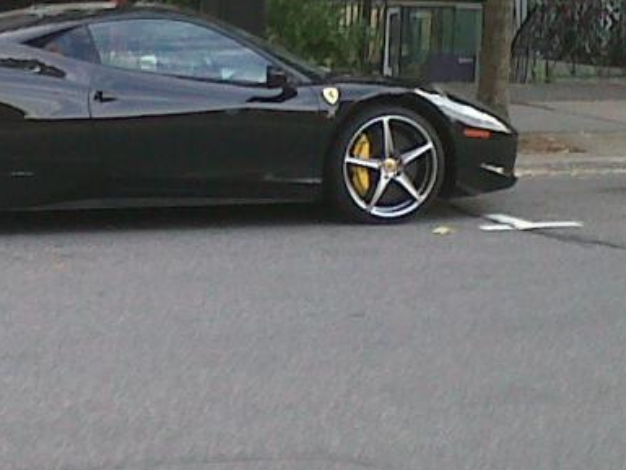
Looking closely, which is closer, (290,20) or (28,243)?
(28,243)

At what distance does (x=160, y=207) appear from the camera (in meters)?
10.2

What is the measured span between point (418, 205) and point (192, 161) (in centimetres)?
147

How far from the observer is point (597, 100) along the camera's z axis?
1677 centimetres

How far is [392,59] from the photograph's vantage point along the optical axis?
1909 centimetres

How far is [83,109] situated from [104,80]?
0.80ft

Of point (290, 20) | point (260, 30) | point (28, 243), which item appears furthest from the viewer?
point (290, 20)

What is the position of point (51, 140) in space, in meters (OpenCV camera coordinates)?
(-1.45, -0.52, 9.03)

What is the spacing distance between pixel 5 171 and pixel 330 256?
1846 mm

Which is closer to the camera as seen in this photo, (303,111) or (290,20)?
(303,111)

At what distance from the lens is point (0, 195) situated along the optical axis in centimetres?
903

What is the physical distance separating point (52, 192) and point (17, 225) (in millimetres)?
616

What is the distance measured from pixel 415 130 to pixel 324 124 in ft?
1.95

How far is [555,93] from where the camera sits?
17269 millimetres

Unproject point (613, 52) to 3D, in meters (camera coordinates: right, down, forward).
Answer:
(3.60, -2.19, 19.91)

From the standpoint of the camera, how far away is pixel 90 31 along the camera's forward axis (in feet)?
30.8

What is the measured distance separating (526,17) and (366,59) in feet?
14.0

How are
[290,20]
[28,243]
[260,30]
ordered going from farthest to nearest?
1. [290,20]
2. [260,30]
3. [28,243]

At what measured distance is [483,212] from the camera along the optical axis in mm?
10549

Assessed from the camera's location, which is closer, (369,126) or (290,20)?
(369,126)

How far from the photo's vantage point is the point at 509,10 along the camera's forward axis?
44.3ft

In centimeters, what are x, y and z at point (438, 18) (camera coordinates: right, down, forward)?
(148, -256, 1952)

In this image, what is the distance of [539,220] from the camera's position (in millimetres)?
10283
